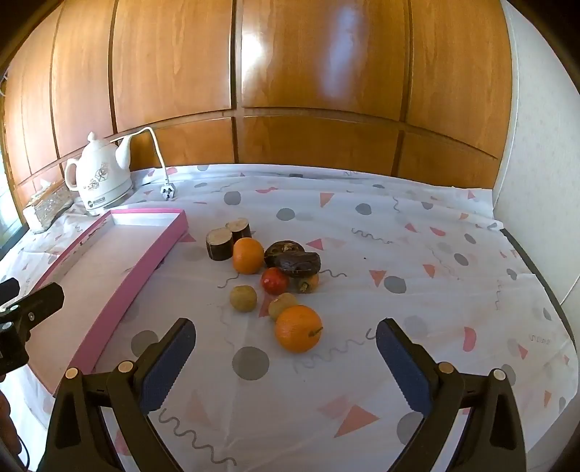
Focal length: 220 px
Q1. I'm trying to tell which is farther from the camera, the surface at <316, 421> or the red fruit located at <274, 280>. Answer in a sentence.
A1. Of the surface at <316, 421> and the red fruit located at <274, 280>, the one with the larger depth is the red fruit located at <274, 280>.

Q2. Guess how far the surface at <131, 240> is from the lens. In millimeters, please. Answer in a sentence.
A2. The estimated depth of the surface at <131, 240> from the camera is 289 millimeters.

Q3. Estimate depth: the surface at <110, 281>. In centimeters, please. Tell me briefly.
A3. The surface at <110, 281> is at a depth of 22.0 centimeters.

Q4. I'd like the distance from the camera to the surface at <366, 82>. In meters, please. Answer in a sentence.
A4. The camera sees the surface at <366, 82> at a depth of 0.357 meters.

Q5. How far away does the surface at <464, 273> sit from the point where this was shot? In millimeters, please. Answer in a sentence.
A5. In camera coordinates, the surface at <464, 273> has a depth of 255 millimeters.

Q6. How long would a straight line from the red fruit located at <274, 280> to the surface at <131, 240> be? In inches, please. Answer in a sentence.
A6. Going straight from the red fruit located at <274, 280> to the surface at <131, 240> covers 9.6 inches.

